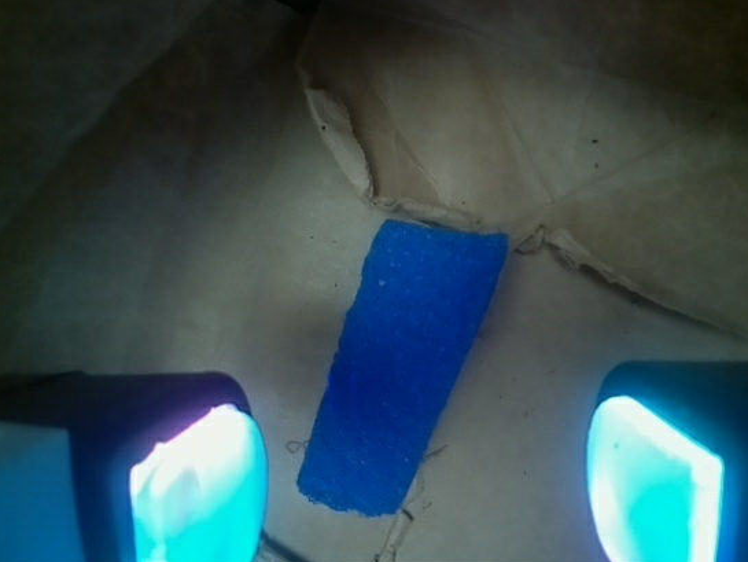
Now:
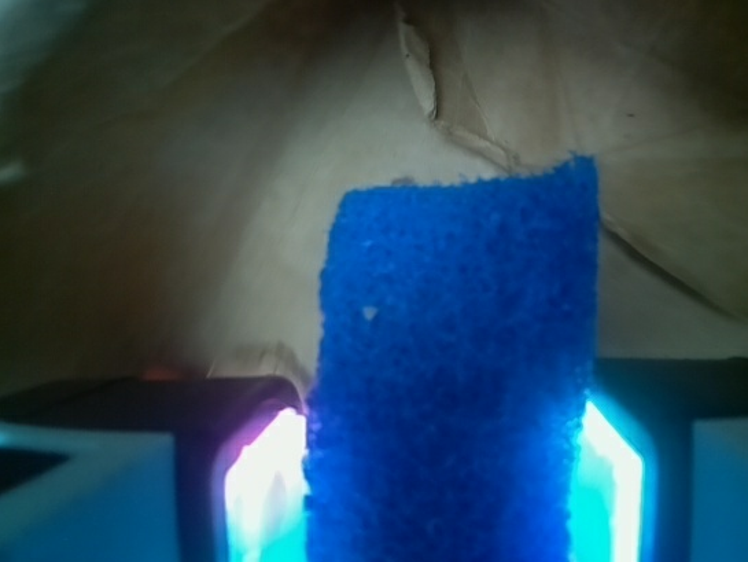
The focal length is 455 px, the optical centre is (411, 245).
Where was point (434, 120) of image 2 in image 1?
[373, 198]
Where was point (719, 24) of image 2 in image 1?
[671, 22]
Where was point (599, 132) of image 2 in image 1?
[565, 168]
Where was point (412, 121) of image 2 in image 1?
[344, 198]
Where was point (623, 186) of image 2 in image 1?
[608, 224]
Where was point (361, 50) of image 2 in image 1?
[264, 125]
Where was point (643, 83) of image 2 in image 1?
[599, 104]
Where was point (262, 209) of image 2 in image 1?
[176, 344]
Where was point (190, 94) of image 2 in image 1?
[48, 221]
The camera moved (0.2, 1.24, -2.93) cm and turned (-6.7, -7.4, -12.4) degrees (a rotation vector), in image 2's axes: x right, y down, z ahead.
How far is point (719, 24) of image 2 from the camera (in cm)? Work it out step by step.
In image 1: (671, 22)
Lens distortion: too large to triangulate
Depth ≈ 12.1 cm
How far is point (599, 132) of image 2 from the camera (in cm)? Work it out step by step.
In image 1: (565, 168)
Lens distortion: small
Without the rotation = (565, 168) rotated by (6.7, 7.4, 12.4) degrees = (659, 151)
Disparity in x = 659 - 599 = 60 px
Pixels from centre = 659 - 411 = 248 px
Depth = (focal length · move right - pixels from centre · move ahead) / disparity = (455 · 0.2 - 248 · (-2.93)) / 60 = (91 - (-726.64)) / 60 = 817.64 / 60 = 13.6 cm
